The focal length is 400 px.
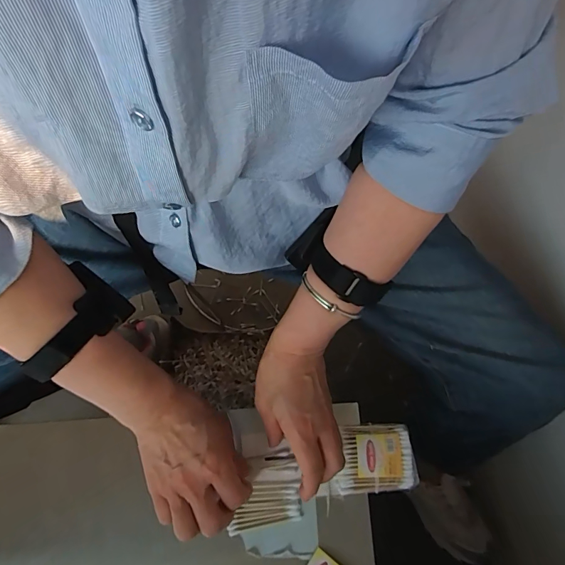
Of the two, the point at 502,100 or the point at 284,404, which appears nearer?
the point at 502,100

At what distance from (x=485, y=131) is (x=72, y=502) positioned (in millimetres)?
495

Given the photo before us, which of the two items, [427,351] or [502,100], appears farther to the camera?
[427,351]

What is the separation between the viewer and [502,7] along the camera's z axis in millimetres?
189

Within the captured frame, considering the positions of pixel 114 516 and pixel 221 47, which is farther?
pixel 114 516

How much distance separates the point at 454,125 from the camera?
24.8 cm

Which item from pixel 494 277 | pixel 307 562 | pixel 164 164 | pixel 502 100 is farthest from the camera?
pixel 494 277

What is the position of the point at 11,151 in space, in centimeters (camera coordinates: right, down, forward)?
(-14.9, -7.2, 22.1)

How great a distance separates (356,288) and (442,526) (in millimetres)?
608

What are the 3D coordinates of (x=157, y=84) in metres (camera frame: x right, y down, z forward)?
(-0.050, -0.079, 0.161)

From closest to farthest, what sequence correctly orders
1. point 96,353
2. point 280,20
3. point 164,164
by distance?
point 280,20 < point 164,164 < point 96,353

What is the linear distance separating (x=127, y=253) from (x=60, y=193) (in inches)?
6.13

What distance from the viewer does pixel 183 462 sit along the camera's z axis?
0.34 metres

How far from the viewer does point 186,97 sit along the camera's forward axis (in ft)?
0.56

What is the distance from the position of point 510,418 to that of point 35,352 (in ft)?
1.54

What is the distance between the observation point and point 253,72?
17.9cm

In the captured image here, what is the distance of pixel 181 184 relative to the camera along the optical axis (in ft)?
0.73

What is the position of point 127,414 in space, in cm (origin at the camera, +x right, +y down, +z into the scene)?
(-13.3, 11.3, 34.4)

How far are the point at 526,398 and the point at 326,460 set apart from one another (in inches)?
8.72

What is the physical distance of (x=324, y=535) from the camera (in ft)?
1.26

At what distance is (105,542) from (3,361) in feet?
0.72

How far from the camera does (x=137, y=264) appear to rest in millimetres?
432

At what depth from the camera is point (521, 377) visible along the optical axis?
1.311 feet
